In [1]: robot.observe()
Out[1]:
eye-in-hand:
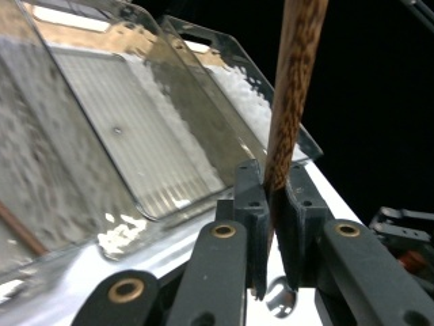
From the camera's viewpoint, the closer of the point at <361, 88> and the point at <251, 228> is the point at <251, 228>.
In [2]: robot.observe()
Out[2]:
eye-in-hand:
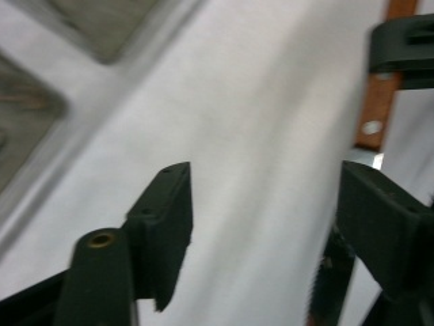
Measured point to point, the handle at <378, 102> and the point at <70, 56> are 19.3 centimetres apart.
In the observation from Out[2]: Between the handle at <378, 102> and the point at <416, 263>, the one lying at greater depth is the handle at <378, 102>.
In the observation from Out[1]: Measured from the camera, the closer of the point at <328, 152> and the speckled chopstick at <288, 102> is the speckled chopstick at <288, 102>.
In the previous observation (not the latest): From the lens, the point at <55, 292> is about 21.0 centimetres away.
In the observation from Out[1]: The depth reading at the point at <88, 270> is 23.0 centimetres.
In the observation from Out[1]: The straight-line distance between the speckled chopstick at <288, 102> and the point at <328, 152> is 123.1 centimetres.
